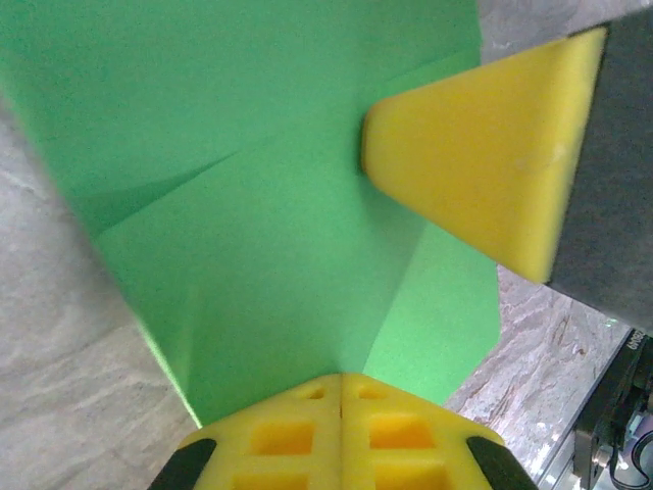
Which sits further from the lens, the creased green paper near (255, 225) or the spot at (422, 320)?
The spot at (422, 320).
Depth to the spot at (630, 36), please.
Around 0.048 metres.
At what distance from the camera does the spot at (596, 270) appear?
Around 0.057 metres.
